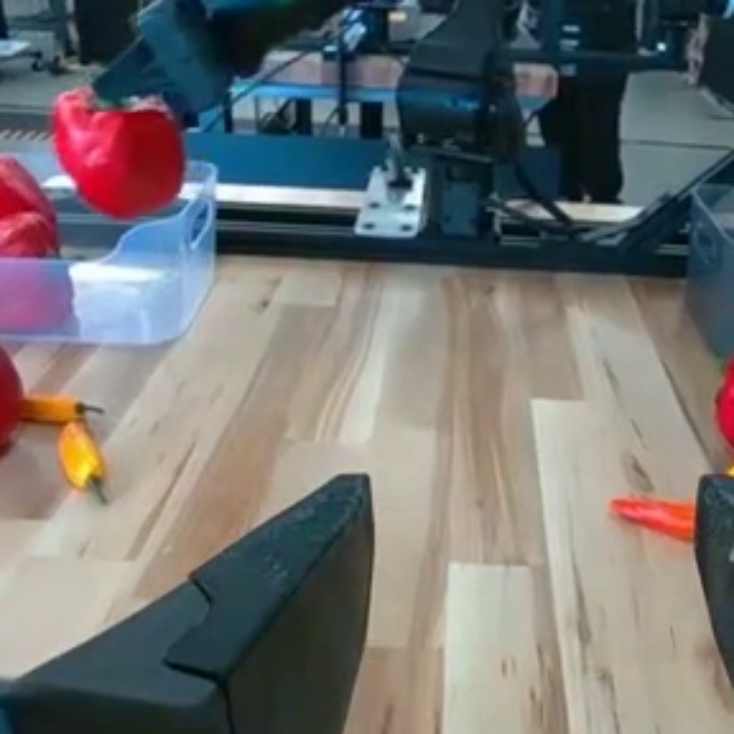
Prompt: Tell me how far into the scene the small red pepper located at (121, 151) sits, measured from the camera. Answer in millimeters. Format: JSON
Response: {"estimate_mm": 476}

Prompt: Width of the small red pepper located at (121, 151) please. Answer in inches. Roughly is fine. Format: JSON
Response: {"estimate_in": 3}

